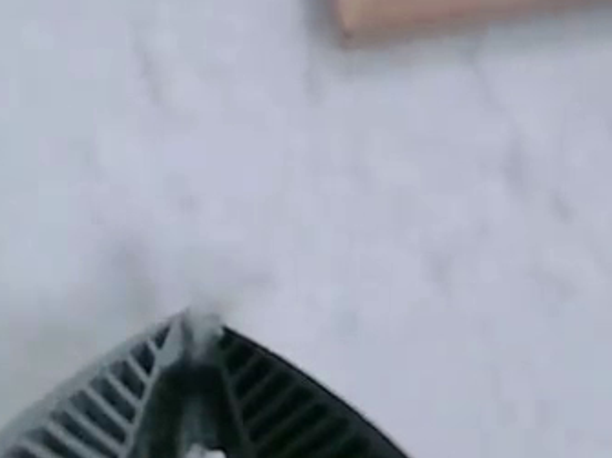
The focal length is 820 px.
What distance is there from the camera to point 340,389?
132 millimetres

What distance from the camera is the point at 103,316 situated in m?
0.136

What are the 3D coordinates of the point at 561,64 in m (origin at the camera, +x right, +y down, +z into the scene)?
(0.040, -0.026, 0.133)

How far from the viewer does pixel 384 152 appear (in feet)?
0.445

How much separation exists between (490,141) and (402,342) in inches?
1.36

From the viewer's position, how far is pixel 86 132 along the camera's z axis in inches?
5.51

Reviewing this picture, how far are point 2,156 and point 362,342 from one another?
0.229 feet

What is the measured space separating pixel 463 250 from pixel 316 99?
0.034 meters

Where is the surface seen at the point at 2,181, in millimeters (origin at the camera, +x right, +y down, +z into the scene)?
(-53, -8, 141)

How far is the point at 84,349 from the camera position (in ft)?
0.446

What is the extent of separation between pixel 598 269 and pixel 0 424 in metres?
0.099

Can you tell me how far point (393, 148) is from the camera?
0.136m

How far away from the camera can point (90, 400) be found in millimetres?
106

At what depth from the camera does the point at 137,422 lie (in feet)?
0.337

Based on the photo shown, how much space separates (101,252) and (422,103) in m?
0.059

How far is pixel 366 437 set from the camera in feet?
0.337

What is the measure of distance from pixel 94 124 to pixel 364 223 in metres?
0.049

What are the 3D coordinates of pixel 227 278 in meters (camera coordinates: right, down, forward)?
(-0.013, 0.008, 0.135)
